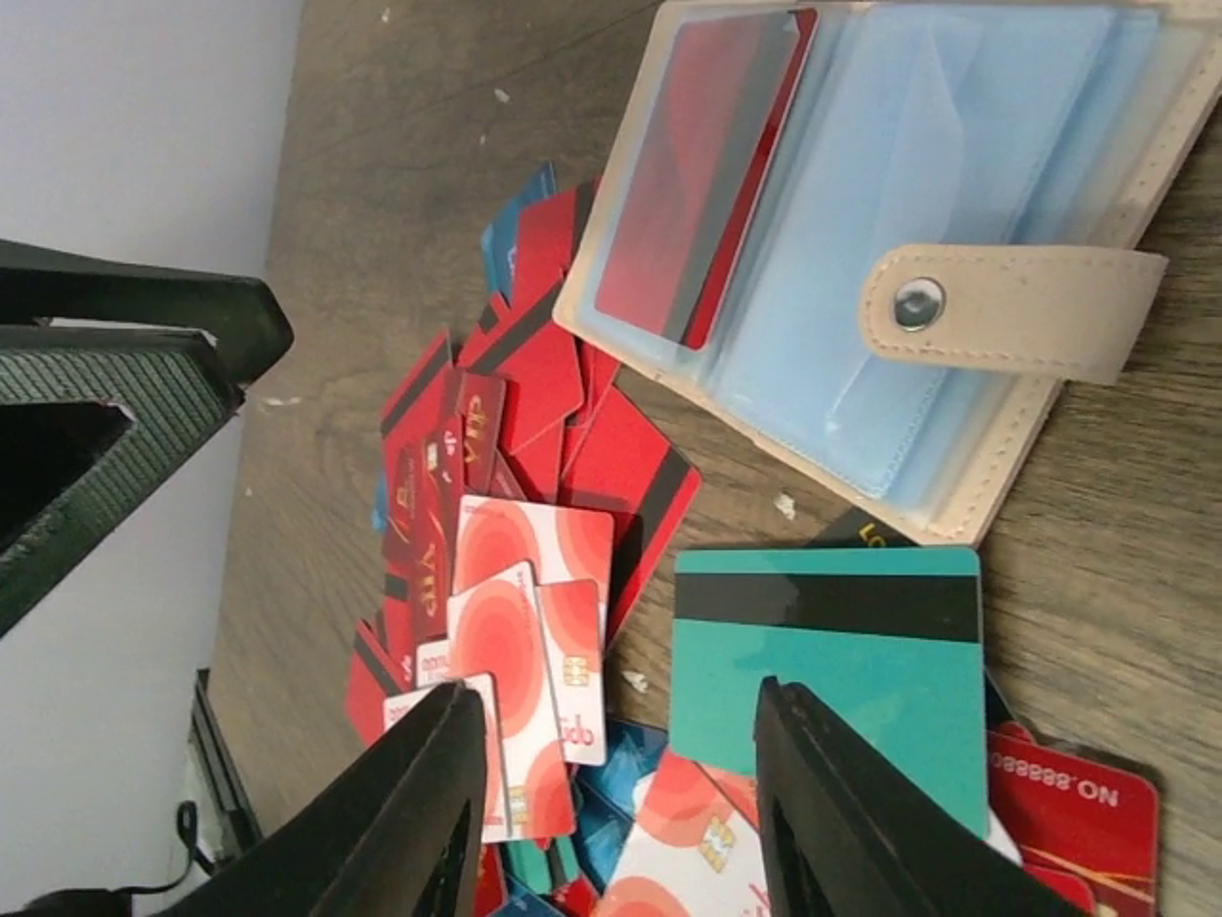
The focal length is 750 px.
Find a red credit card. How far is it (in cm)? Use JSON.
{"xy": [1079, 816], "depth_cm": 12.6}
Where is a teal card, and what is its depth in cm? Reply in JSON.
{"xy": [875, 629], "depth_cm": 15.7}
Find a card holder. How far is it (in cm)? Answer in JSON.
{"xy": [978, 153], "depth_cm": 14.1}
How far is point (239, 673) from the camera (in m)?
0.591
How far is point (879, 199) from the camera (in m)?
0.157
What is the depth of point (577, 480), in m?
0.252
